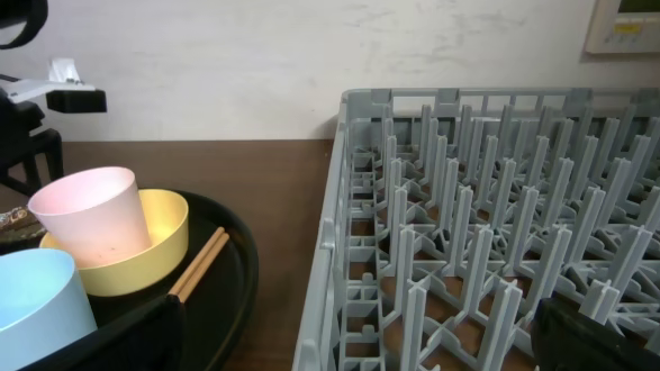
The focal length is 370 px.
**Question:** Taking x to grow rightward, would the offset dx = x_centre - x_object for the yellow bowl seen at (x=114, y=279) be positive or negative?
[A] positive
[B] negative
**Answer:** [A] positive

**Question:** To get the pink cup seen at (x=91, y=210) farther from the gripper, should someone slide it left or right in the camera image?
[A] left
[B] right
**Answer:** [A] left

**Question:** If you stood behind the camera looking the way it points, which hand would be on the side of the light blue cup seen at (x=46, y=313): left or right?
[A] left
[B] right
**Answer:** [A] left

